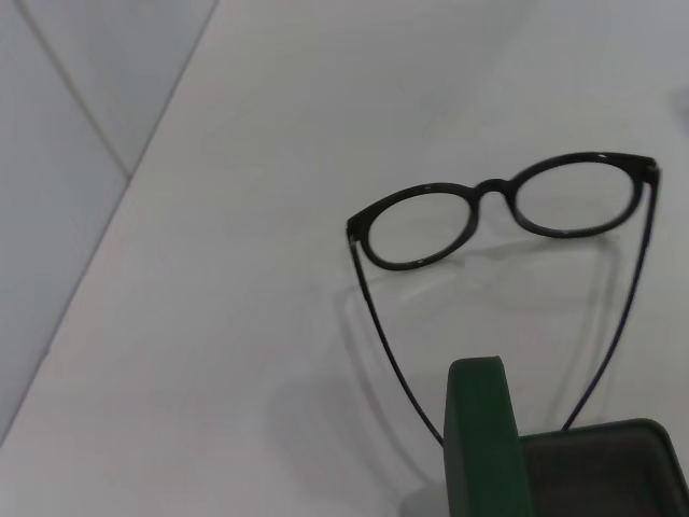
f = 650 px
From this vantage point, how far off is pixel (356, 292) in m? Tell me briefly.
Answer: Estimated at 0.355 meters.
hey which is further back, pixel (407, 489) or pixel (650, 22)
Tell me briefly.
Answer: Pixel (650, 22), by depth.
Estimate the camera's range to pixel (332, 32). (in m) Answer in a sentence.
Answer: It's about 0.533 meters away.
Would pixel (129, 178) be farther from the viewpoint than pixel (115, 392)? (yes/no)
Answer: Yes.
